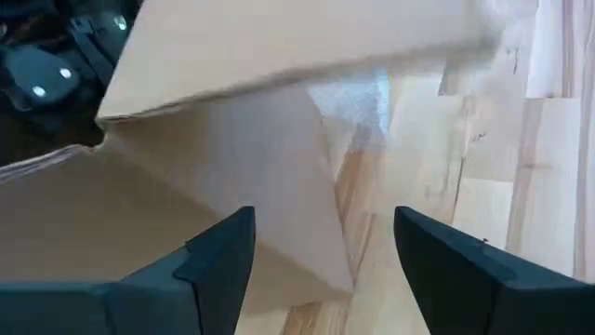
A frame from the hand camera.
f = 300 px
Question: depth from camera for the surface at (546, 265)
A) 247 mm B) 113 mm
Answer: A)

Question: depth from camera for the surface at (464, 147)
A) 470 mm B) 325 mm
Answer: B)

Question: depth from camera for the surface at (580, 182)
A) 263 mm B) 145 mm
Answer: A)

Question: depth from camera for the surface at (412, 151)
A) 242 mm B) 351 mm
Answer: B)

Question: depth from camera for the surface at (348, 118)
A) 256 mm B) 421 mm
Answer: B)

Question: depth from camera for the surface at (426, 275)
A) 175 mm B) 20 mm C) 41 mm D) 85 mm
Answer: D)

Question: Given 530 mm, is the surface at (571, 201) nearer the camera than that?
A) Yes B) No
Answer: A)

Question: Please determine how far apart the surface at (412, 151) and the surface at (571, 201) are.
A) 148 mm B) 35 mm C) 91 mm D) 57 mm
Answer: A)

